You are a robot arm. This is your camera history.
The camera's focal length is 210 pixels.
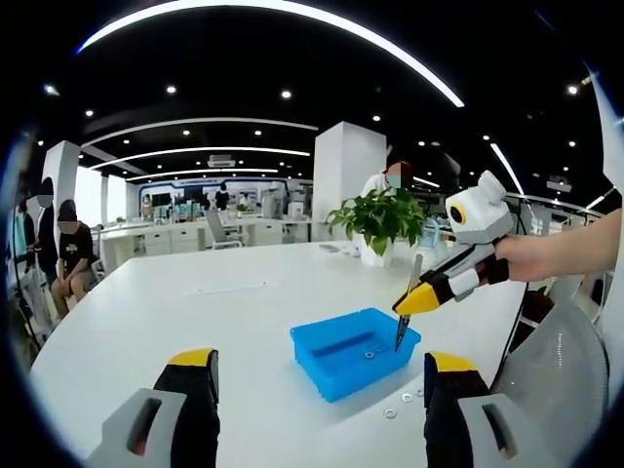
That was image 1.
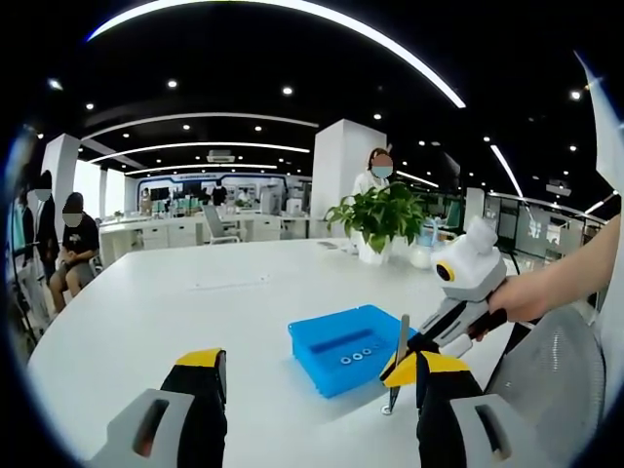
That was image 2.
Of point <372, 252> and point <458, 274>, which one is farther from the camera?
point <372, 252>

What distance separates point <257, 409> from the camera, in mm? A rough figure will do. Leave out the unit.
189

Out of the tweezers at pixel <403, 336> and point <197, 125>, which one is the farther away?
point <197, 125>

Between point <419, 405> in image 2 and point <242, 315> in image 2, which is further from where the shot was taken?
point <242, 315> in image 2

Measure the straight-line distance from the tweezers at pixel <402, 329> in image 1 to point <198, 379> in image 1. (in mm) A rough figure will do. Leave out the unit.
217

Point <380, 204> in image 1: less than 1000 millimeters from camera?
yep

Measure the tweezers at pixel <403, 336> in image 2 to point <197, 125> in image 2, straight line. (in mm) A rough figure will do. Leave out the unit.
4734

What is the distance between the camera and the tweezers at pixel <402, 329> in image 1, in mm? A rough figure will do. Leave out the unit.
221

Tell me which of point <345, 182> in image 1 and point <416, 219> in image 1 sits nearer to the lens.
point <416, 219> in image 1

